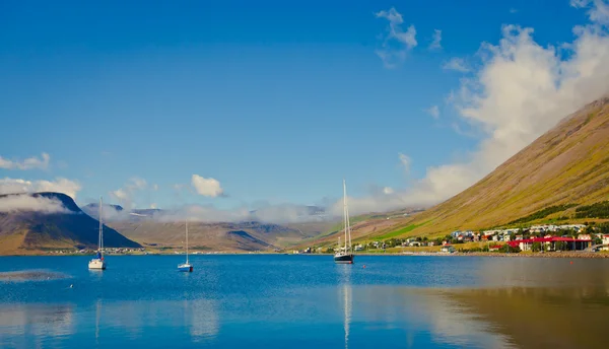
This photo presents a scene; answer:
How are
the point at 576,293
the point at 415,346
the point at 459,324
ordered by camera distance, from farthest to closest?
the point at 576,293
the point at 459,324
the point at 415,346

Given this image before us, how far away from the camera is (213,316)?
209 ft

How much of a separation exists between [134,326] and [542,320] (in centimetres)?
3943

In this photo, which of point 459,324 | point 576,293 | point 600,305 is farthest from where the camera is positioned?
point 576,293

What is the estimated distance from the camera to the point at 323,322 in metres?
57.8

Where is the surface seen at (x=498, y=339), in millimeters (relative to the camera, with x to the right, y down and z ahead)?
(15491, 13145, 45875)

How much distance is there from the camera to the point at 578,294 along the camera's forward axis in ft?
247

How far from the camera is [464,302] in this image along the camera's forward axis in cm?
7056

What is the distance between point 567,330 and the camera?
4900 centimetres

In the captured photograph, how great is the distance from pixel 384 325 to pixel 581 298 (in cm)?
3102

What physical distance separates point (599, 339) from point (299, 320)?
90.7 feet

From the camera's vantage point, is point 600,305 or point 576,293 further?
point 576,293

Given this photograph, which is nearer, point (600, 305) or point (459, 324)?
point (459, 324)

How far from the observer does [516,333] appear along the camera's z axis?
159 feet

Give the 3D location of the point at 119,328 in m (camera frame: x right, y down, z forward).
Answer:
(-17.88, 14.84, 55.56)

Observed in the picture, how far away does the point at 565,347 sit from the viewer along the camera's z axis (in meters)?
42.2

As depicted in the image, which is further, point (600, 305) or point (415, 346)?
point (600, 305)

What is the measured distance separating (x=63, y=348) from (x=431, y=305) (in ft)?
135

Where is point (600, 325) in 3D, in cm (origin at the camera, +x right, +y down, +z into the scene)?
(2625, 1337, 5106)

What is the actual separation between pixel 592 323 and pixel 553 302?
15.9 m

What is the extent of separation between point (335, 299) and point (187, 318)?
23405 millimetres

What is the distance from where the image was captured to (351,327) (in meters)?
54.0

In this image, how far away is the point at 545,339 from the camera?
4528 cm
